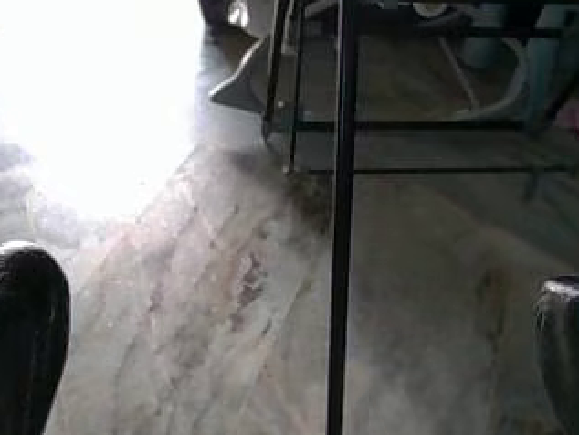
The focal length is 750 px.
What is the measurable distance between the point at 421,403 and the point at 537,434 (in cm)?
15.7

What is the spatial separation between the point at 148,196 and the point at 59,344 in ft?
4.178

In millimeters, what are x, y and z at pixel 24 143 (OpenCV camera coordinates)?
(-518, -145, 1449)

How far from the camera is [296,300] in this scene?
3.855ft

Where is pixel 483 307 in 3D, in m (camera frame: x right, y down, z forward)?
(0.305, 0.143, 1.179)

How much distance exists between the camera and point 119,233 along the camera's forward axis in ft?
4.162

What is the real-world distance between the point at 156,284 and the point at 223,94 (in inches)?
19.60

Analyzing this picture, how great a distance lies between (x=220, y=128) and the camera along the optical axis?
1.538 metres

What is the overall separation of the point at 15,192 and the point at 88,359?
0.429 m

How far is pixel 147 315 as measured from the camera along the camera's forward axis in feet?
3.692

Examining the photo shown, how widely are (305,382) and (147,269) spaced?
0.334 m

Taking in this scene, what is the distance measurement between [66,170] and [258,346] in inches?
21.66

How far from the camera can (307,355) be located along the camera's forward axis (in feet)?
3.572

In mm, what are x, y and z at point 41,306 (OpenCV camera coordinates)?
(-30, 11, 88)

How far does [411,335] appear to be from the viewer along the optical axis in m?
1.127

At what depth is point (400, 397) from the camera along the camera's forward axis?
1039 millimetres

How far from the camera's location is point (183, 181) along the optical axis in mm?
1392

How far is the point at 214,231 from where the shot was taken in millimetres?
1291
